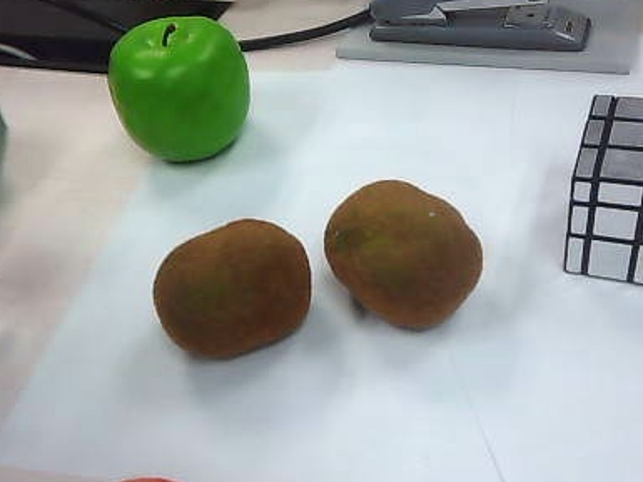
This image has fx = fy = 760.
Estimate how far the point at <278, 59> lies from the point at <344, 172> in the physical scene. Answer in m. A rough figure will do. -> Approximately 0.14 metres
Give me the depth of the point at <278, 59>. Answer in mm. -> Approximately 522 millimetres
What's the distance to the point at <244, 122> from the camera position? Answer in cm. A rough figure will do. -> Approximately 45 centimetres
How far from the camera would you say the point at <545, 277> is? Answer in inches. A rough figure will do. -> Approximately 14 inches
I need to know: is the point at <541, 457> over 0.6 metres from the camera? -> No
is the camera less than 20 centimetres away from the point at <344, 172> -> No
